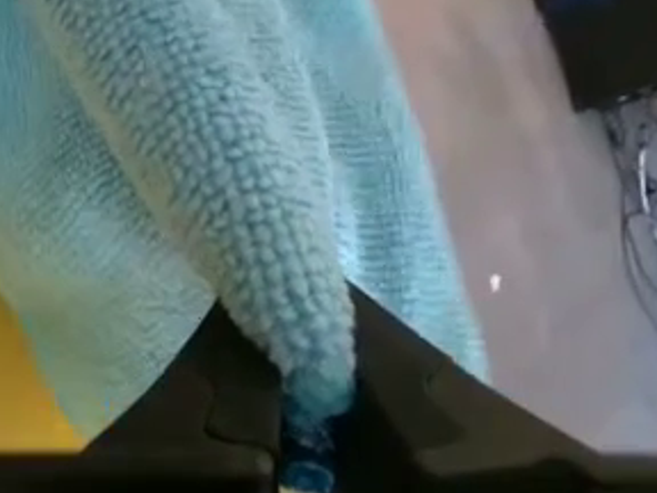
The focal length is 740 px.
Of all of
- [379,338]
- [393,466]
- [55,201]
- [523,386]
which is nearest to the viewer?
[393,466]

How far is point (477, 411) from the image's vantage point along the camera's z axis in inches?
2.71

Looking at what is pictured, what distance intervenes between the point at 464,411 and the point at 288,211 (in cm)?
3.1

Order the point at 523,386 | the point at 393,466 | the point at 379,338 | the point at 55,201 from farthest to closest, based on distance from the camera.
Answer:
the point at 523,386
the point at 55,201
the point at 379,338
the point at 393,466

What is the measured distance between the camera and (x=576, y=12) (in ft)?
8.111

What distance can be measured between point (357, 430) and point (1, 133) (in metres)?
0.106

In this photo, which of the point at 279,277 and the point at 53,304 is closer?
the point at 279,277

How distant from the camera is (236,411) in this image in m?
0.068

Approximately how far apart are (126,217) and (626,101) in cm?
255.9

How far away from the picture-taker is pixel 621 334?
2.281 metres

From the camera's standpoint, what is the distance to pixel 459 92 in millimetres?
2032

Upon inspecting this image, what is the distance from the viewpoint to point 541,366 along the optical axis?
1947mm

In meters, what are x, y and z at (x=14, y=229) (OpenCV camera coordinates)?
(-0.062, -0.003, 0.140)

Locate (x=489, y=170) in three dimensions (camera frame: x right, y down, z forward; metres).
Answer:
(0.410, -0.204, 2.034)

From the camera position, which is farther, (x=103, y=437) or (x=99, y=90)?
(x=99, y=90)

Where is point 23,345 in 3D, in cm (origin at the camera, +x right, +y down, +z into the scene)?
(-7.3, 2.4, 17.2)

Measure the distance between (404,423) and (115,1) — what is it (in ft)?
0.221

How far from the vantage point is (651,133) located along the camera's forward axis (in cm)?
269.8

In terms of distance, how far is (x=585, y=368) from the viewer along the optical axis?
2.086m

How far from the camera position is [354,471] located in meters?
0.066

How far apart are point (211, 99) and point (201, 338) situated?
30 mm

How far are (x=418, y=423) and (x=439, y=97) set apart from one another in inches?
76.93

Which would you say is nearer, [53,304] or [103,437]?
[103,437]
